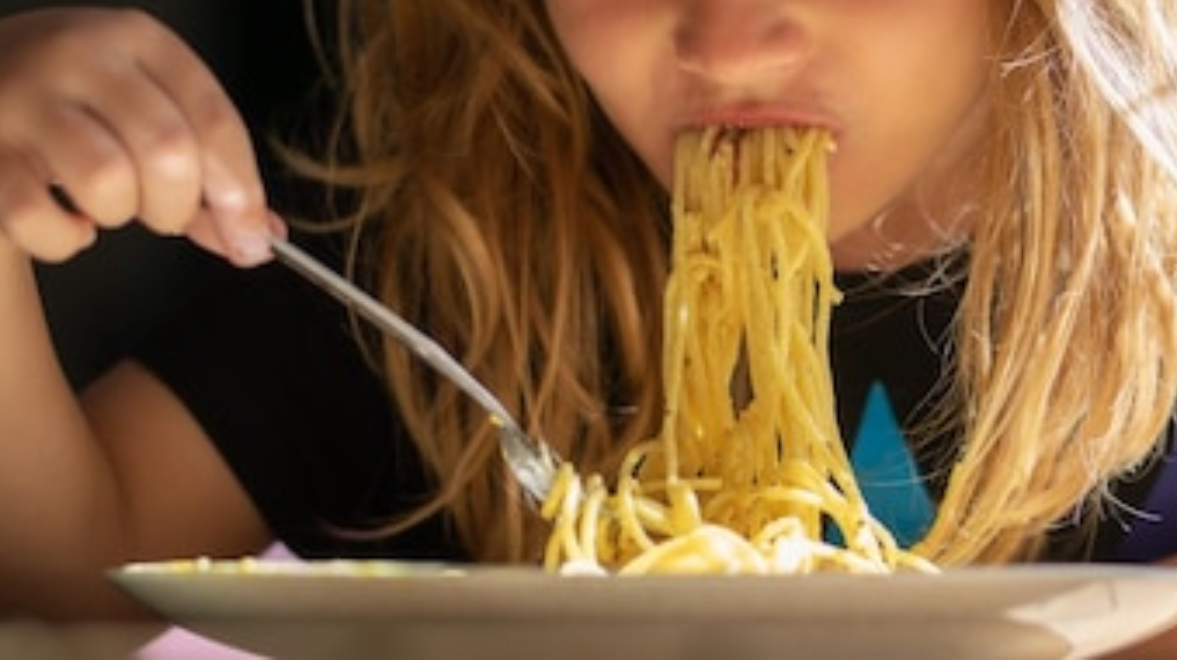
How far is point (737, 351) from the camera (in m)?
1.440
